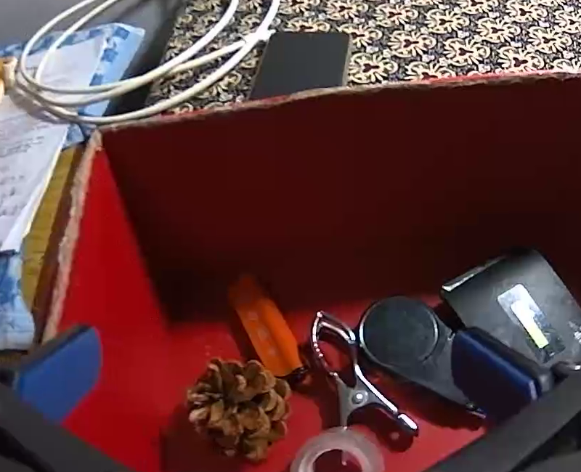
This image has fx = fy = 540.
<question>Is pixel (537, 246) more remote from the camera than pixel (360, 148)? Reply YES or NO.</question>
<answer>YES</answer>
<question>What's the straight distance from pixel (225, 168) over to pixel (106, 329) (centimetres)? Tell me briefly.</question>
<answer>It's about 9.2 centimetres.</answer>
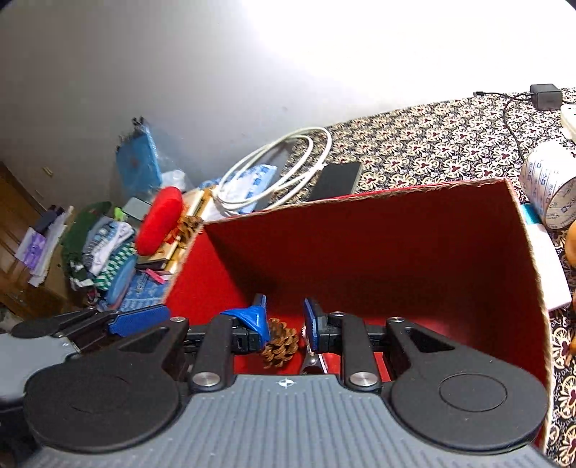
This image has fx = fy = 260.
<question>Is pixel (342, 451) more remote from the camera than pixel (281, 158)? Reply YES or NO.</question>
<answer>NO</answer>
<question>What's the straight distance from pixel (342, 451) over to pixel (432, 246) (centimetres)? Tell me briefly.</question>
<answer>It's about 19.3 centimetres.</answer>
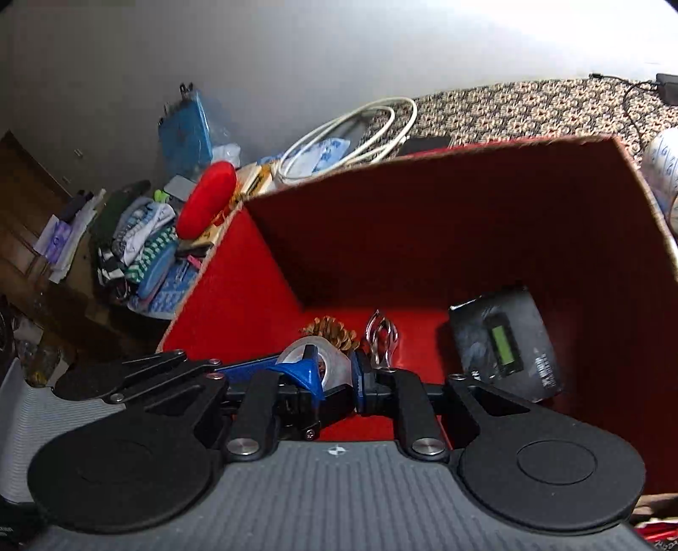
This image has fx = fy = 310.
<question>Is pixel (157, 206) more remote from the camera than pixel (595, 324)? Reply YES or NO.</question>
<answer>YES</answer>
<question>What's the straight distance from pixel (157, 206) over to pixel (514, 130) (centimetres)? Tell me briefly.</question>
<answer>It's about 70.4 centimetres.</answer>
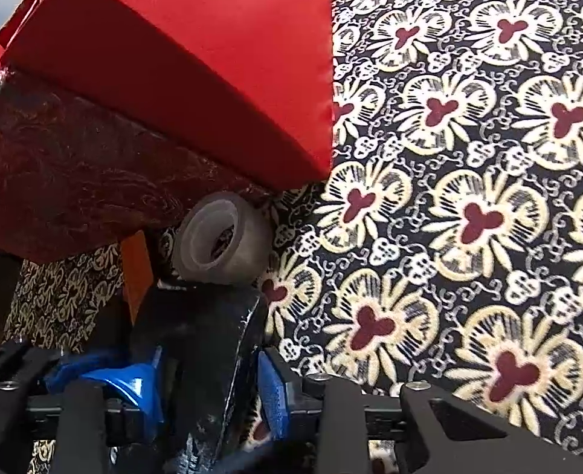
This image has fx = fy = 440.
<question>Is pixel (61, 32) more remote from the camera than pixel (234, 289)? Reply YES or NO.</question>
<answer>NO</answer>
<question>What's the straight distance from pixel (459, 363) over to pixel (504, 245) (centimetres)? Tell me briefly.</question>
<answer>It's about 3.7 centimetres.</answer>
